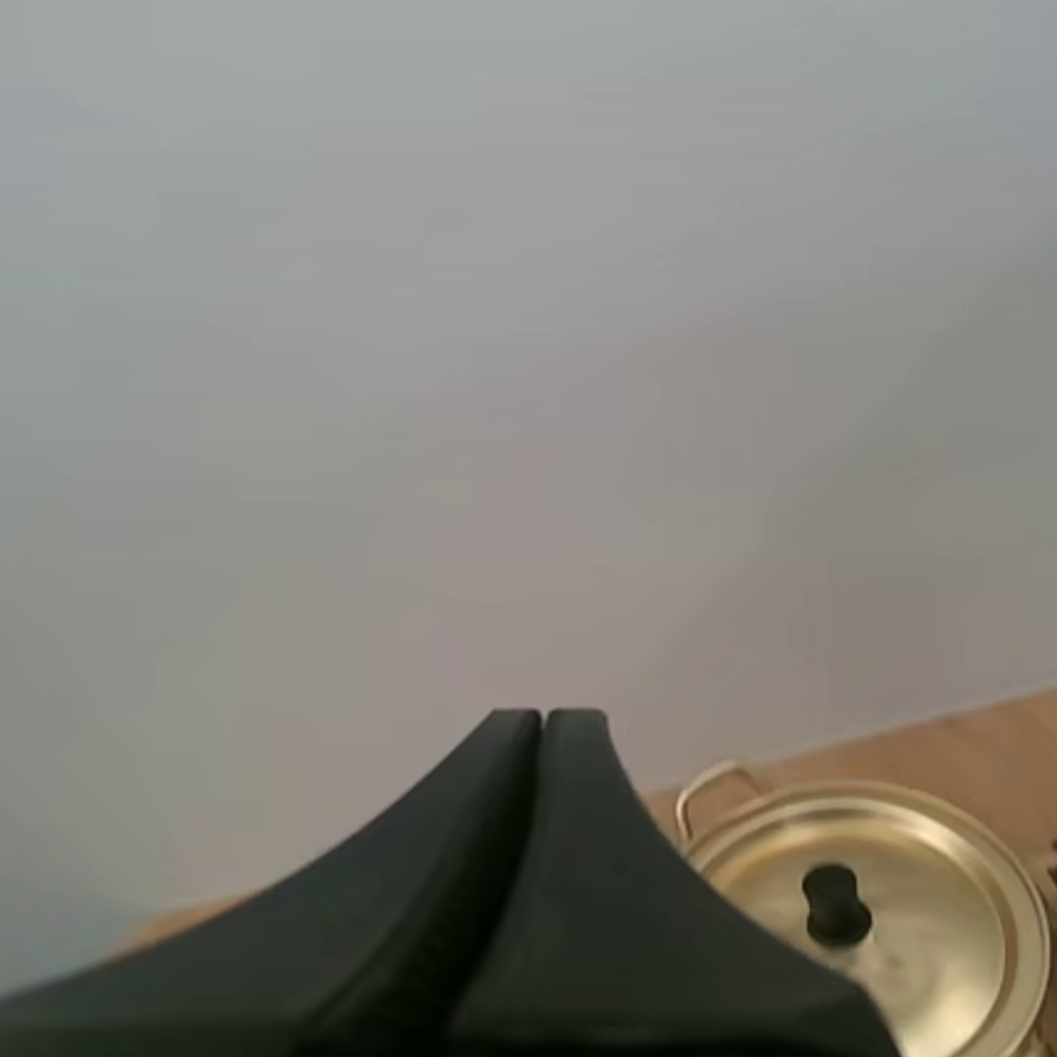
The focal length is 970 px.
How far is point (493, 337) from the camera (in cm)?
49.0
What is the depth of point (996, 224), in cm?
49.6
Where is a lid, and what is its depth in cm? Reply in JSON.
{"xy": [875, 877], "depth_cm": 42.9}
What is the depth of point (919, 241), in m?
0.495
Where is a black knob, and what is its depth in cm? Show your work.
Location: (837, 914)
Endpoints: (832, 864), (842, 945)
Apparent span = √((842 − 832)² + (945 − 864)²) = 82 px
Actual span ≈ 3.2 cm
Depth = focal length × actual span / apparent span = 970 × 3.2 / 82 = 37.9 cm
